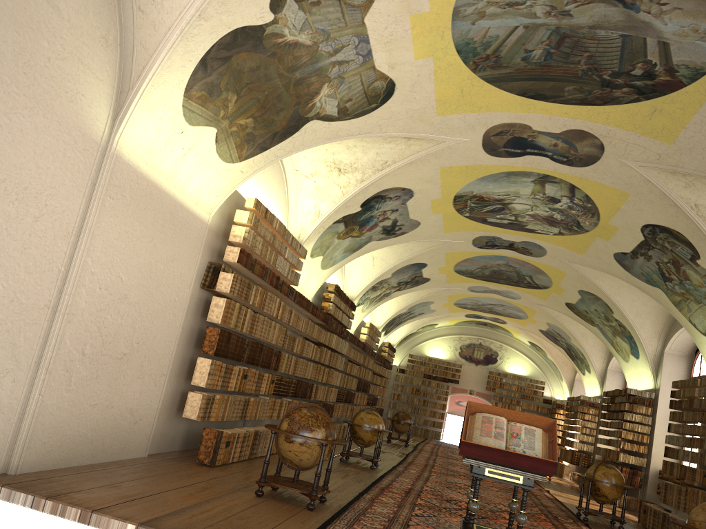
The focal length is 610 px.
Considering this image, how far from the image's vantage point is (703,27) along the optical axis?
26.4 ft

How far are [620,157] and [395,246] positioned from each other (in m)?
9.86

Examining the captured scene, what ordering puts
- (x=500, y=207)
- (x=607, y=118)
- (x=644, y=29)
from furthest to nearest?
1. (x=500, y=207)
2. (x=607, y=118)
3. (x=644, y=29)

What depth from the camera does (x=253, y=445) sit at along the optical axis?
480 inches

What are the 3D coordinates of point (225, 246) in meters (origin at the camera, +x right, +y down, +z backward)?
(-2.46, -0.58, -11.83)

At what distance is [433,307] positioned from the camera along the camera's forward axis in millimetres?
32244

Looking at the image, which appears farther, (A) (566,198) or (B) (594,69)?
(A) (566,198)

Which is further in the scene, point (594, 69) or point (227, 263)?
point (227, 263)

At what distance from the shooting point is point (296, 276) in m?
14.5

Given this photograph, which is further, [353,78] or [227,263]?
[227,263]

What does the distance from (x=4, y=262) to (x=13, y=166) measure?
3.32 ft

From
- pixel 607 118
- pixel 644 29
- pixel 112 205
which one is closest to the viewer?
pixel 112 205

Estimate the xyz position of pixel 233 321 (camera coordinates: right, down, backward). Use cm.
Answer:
(-217, 81, -1111)

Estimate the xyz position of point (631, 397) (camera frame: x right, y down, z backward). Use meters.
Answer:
(9.26, 4.00, -20.29)

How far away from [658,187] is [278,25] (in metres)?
8.54

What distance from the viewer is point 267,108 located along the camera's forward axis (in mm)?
9809

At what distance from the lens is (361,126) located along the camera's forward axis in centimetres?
1163

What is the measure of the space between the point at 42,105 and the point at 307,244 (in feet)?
30.3

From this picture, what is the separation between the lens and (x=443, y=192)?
15835 mm

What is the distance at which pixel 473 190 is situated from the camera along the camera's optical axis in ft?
51.6

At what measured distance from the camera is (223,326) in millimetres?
11405

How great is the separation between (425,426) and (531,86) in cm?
3054

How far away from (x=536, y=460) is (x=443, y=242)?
42.6 ft
